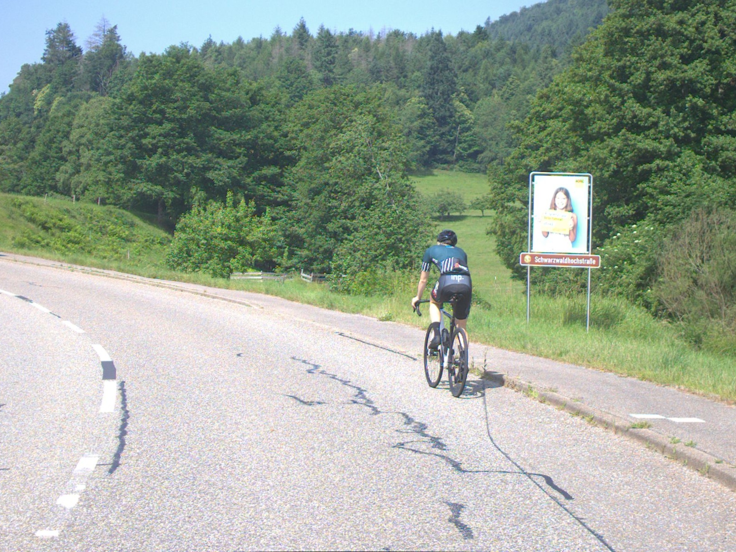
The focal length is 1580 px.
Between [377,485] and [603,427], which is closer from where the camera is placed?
[377,485]

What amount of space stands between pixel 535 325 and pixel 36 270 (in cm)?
2679

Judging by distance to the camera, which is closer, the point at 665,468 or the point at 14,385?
the point at 665,468

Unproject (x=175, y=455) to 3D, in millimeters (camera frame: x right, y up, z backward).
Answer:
(-1421, -1313, -11584)

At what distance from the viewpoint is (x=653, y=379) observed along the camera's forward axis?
55.6 feet

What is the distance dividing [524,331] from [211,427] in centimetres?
1097

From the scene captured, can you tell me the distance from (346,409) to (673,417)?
315 centimetres

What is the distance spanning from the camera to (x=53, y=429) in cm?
1313

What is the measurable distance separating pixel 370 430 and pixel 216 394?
338 centimetres

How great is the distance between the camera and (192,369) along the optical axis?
1917 centimetres

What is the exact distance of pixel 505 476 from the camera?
418 inches

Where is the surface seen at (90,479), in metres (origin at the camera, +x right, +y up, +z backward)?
(-1.84, -1.34, -10.45)

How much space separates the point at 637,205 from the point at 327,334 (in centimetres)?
5324

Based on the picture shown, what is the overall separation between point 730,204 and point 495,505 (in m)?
64.4

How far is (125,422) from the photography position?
13747 mm

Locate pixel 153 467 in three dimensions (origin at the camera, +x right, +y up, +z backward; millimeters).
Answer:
(-1485, -1318, -10923)

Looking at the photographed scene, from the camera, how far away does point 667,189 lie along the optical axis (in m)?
73.8

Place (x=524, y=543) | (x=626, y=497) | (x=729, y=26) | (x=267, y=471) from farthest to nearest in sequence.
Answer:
1. (x=729, y=26)
2. (x=267, y=471)
3. (x=626, y=497)
4. (x=524, y=543)

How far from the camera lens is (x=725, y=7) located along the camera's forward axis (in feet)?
245

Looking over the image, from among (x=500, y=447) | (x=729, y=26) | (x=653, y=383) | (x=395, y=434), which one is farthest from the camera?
(x=729, y=26)

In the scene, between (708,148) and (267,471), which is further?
(708,148)

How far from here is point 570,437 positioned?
506 inches

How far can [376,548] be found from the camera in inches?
319
